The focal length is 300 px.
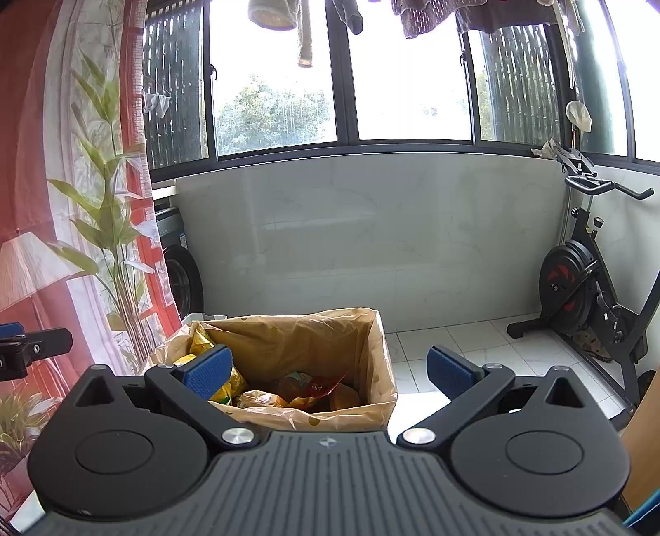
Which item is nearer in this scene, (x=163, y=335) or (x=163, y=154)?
(x=163, y=335)

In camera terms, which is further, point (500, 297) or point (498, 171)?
point (500, 297)

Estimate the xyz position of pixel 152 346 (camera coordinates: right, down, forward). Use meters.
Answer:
(-0.515, 0.217, 0.777)

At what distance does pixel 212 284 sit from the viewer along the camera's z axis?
63.03 inches

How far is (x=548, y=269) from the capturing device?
139.0cm

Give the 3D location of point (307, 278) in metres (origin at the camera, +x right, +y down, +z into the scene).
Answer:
(-0.105, 0.029, 1.597)

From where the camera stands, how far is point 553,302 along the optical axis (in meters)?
1.344

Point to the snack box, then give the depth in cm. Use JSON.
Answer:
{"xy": [314, 334], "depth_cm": 44.5}

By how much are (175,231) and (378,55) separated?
1.409 m

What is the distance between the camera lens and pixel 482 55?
1.338 metres

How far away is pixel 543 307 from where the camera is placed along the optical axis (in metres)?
1.449

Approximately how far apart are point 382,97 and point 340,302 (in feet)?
3.723

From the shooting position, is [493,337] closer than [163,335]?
No

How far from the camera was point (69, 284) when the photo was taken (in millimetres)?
495

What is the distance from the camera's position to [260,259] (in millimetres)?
1559

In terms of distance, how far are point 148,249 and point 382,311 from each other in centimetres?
123.4

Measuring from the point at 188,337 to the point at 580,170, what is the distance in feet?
5.311

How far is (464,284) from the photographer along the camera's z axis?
5.284 ft
